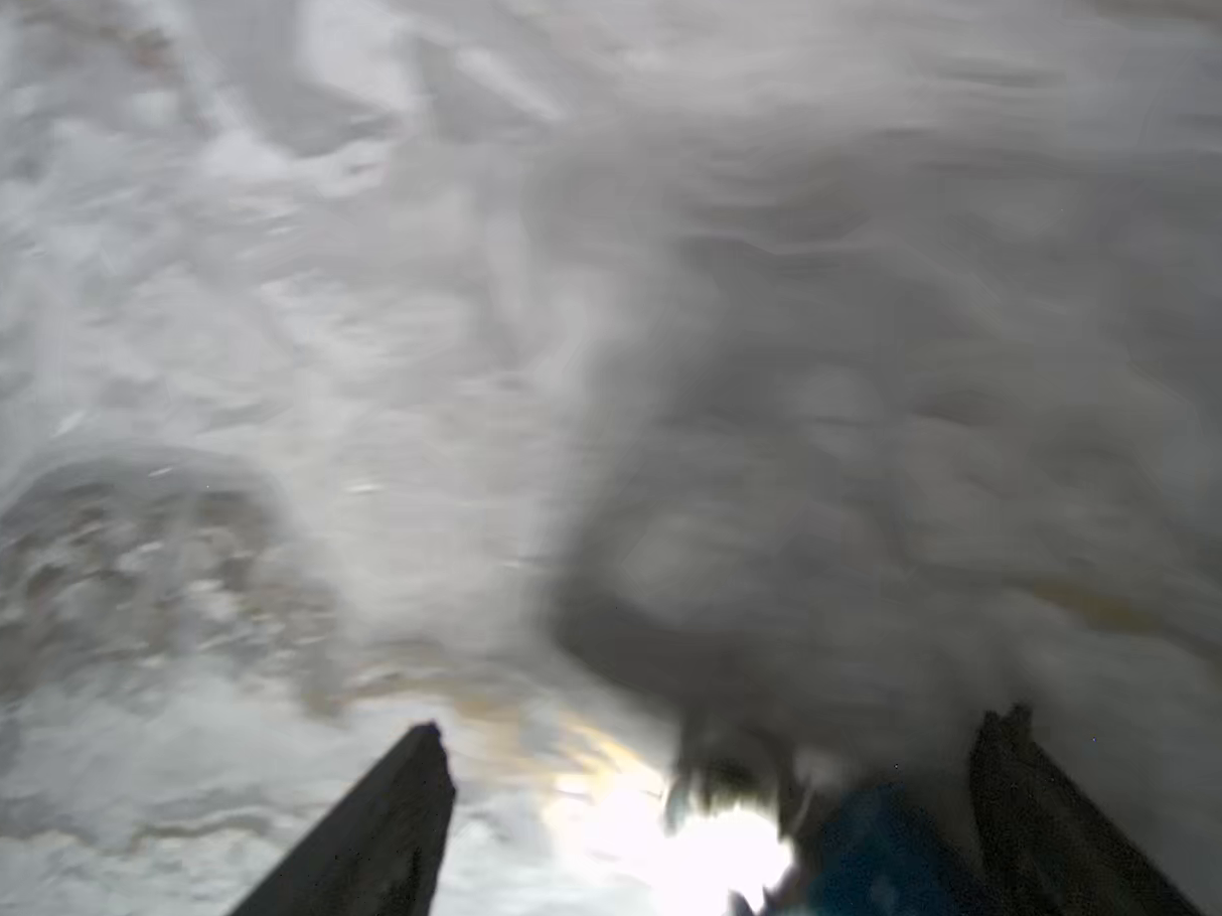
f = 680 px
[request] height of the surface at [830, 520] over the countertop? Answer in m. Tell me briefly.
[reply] Its height is 0.000 m.
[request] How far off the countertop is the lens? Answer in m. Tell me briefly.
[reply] The camera is at 0.104 m.
